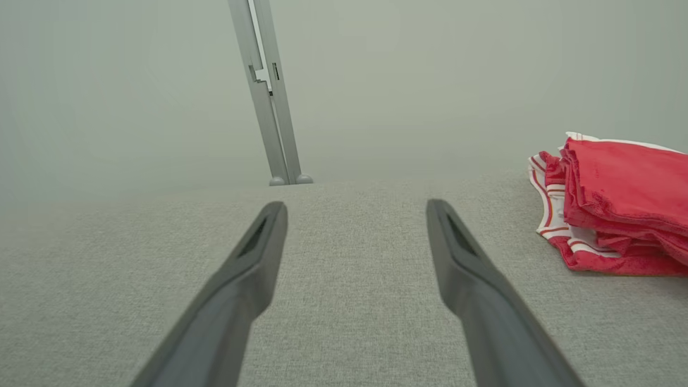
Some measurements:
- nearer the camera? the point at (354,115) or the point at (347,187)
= point at (347,187)
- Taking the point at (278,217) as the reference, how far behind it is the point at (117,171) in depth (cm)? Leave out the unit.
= 76.3
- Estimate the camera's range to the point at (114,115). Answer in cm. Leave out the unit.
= 80.1
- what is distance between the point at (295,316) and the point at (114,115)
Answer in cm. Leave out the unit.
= 77.6
